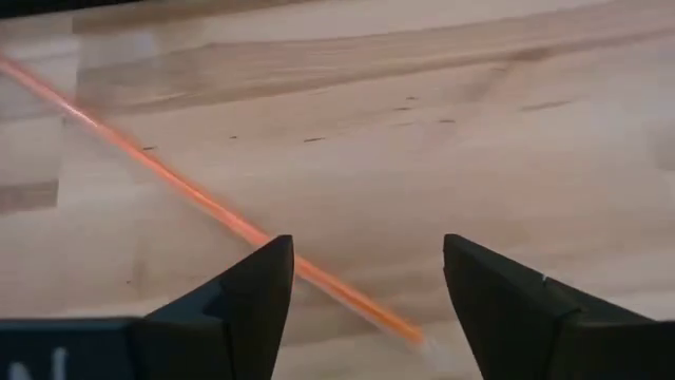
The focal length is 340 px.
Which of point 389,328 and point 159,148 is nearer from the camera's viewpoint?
point 389,328

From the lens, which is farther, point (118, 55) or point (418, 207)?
point (118, 55)

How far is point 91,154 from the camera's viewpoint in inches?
6.25

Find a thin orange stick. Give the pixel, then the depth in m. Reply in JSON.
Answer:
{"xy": [200, 195], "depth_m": 0.152}

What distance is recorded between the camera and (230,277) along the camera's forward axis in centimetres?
7.6

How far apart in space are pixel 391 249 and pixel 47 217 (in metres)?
0.154

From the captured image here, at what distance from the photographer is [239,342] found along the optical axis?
64 mm

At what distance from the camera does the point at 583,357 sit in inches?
2.08

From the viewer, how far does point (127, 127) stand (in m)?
0.162

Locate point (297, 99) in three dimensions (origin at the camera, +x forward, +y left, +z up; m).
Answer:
(0.164, 0.020, 0.045)

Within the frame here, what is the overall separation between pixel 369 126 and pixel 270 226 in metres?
0.064

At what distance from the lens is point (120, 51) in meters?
0.173

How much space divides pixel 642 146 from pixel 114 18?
10.53 inches

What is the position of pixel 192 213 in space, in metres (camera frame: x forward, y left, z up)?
(0.151, 0.066, -0.009)

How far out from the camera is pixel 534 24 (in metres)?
0.172

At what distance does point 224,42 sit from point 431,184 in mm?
125

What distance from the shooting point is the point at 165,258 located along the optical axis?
14.6 centimetres
